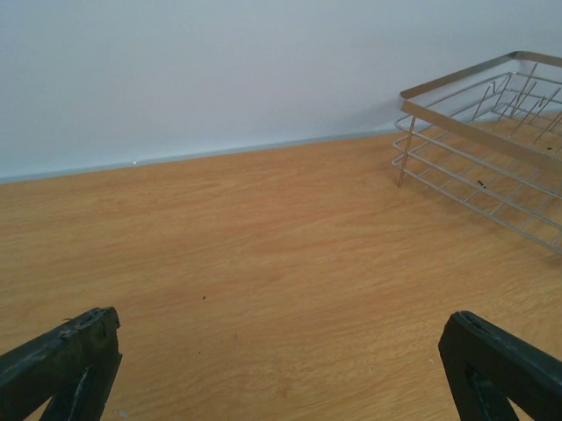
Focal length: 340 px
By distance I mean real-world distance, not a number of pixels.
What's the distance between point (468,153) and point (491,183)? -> approx 3.1 inches
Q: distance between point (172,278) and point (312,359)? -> They're about 5.7 inches apart.
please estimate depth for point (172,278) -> Its depth is about 12.5 inches.
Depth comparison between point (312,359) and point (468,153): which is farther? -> Point (468,153) is the more distant one.
